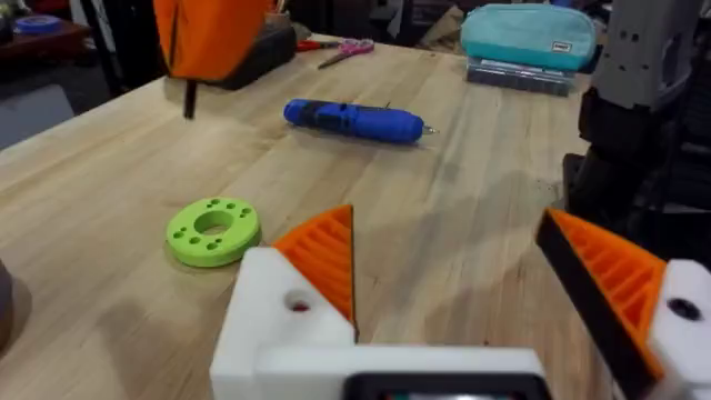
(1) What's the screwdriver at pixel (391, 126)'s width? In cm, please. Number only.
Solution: 4.3
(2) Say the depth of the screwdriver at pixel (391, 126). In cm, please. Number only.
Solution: 55.5
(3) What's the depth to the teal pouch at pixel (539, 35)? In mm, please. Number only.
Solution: 726
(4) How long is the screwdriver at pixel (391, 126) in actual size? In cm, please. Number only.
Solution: 22.4
